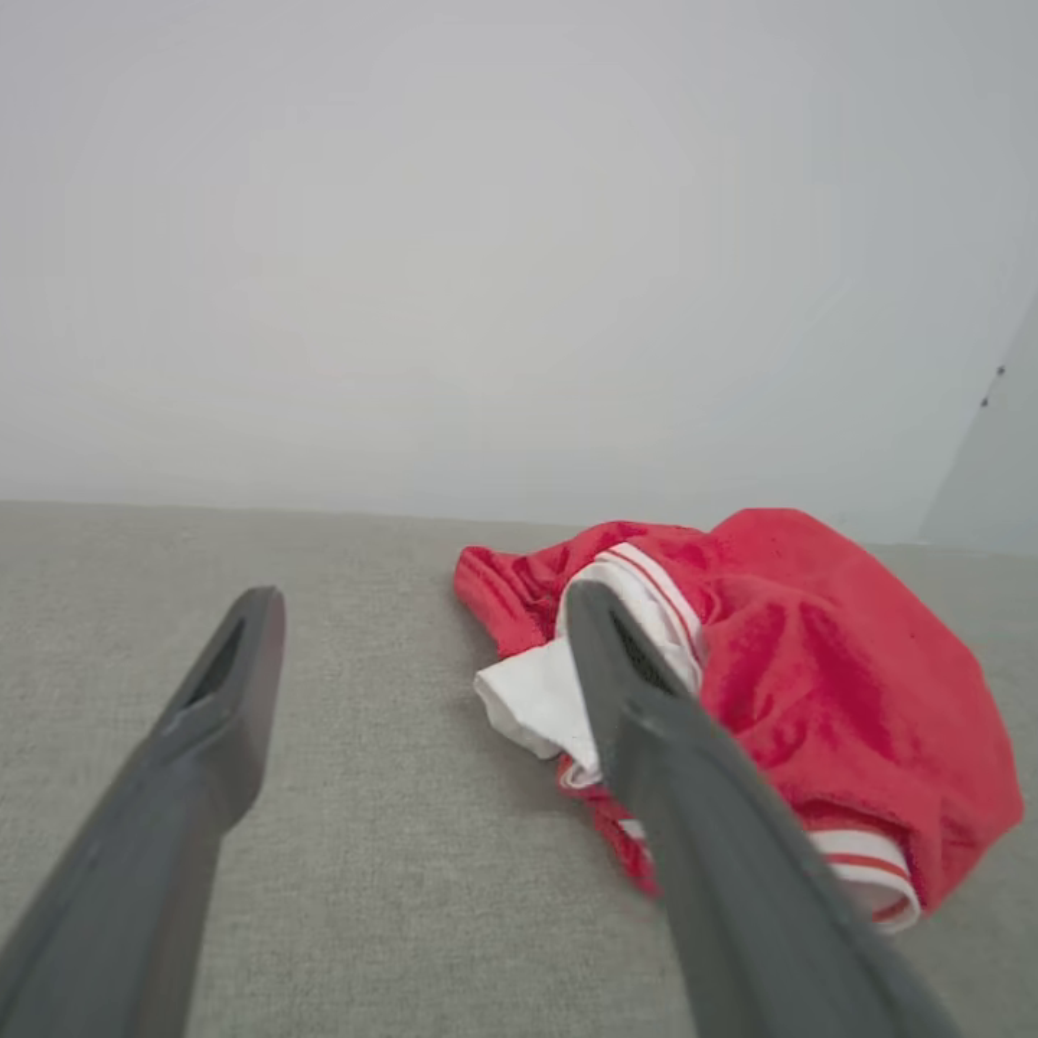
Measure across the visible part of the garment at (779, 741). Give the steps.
Physical size ~ 20.0 cm
Edge pixels: (576, 538), (939, 901)
Size in pixels = sqrt((939 - 576)**2 + (901 - 538)**2) = 513 px
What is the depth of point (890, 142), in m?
0.59
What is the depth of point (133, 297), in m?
0.53
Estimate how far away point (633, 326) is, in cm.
62.1
